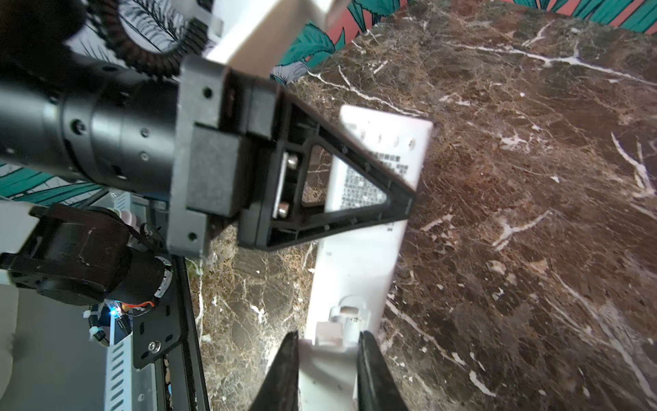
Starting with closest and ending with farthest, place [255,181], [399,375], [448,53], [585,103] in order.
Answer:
1. [255,181]
2. [399,375]
3. [585,103]
4. [448,53]

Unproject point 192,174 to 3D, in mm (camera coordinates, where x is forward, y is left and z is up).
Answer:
(77, 44, 12)

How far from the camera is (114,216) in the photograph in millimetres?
275

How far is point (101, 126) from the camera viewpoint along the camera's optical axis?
9.1 centimetres

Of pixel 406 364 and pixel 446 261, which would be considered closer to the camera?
pixel 406 364

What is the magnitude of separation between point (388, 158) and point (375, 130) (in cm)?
1.5

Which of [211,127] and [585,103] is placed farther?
[585,103]

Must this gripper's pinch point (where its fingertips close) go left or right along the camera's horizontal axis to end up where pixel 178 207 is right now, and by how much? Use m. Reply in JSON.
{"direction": "left", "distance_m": 0.050}

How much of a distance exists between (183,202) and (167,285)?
1.045ft

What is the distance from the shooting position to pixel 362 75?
1.466ft

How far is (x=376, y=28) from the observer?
50.9 cm

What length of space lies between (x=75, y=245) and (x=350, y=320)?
28.1 centimetres

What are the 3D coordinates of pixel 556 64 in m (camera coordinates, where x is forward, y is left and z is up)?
(0.330, -0.331, 0.200)

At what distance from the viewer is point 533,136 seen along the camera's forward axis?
289 mm

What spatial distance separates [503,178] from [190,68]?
1.070 ft

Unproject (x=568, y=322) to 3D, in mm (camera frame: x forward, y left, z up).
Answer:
(200, -212, -89)

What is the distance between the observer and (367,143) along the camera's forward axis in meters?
0.12

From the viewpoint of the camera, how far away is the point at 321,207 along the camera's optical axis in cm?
14.6

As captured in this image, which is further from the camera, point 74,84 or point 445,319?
point 445,319

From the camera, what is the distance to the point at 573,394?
180 mm

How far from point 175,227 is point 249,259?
0.26m

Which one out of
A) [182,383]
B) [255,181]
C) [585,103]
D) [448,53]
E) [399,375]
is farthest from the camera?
[448,53]

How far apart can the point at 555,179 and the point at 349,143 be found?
0.955 ft

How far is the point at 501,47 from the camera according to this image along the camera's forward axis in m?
0.38

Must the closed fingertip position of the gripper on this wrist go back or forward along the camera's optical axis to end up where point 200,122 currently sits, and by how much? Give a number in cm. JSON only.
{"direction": "back", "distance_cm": 2.1}

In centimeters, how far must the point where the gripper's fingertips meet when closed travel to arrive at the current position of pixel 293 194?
6.2

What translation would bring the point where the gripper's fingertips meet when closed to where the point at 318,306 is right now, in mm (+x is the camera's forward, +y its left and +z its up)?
(50, 4, -5)
